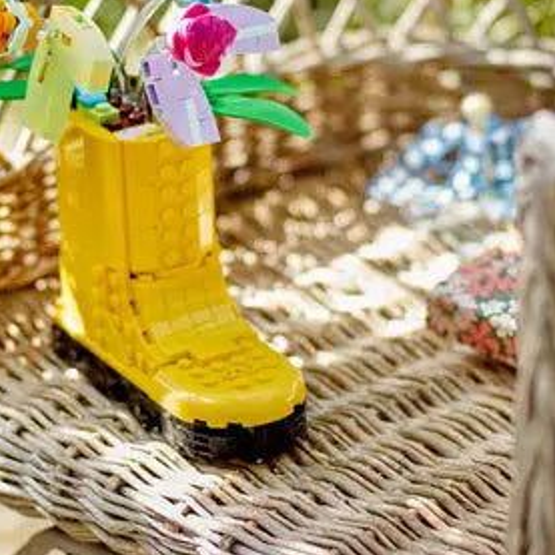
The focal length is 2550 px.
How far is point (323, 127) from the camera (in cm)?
125.6
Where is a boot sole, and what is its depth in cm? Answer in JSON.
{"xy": [179, 427], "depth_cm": 99.5}
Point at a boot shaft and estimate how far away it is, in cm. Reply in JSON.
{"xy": [133, 201], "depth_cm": 101.9}
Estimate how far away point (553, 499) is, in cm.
84.7
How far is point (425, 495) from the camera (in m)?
0.98
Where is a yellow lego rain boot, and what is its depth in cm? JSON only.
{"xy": [165, 295], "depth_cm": 103.2}
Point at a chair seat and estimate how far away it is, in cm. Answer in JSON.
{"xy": [285, 519], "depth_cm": 96.0}
